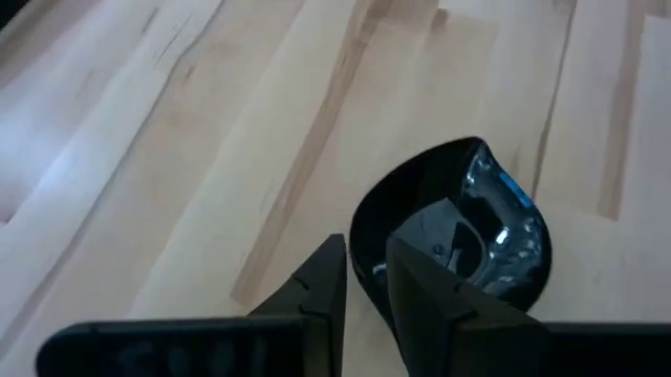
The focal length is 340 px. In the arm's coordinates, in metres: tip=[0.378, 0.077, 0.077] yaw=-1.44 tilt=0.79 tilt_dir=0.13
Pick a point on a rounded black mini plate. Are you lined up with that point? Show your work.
Rounded black mini plate: pixel (460, 235)
Where the gripper would land if it went straight down: (362, 276)
Offset right in the image ≈ 0.045 m
Offset up in the image ≈ 0.016 m
Image right, in the arm's axes = (cos(yaw), sin(yaw)) = (cos(-1.44), sin(-1.44)) = (0.130, -0.991)
Image up, in the arm's axes = (-sin(yaw), cos(yaw)) = (0.991, 0.130)
Move = offset right × image right + offset up × image up = 0.045 × (0.130, -0.991) + 0.016 × (0.991, 0.130) = (0.022, -0.043) m
New position = tip + move = (0.378, 0.077) + (0.022, -0.043) = (0.400, 0.034) m
Length of the move = √(0.022² + (-0.043)²) = 0.048 m
Lined up (within 0.02 m)? 0.048 ≥ 0.02, so no
